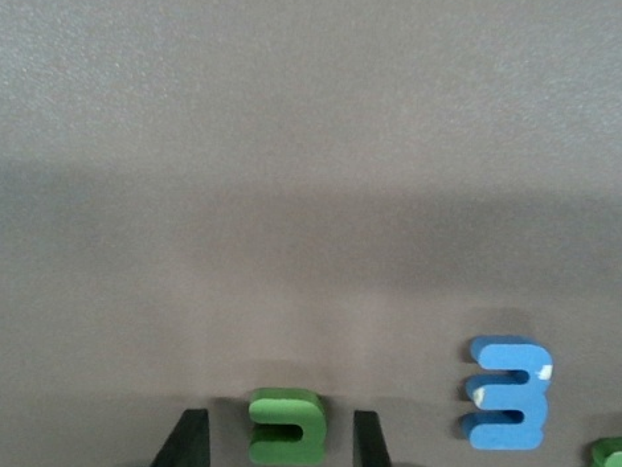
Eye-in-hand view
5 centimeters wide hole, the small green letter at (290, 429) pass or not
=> yes
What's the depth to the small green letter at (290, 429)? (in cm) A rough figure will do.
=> 17 centimeters
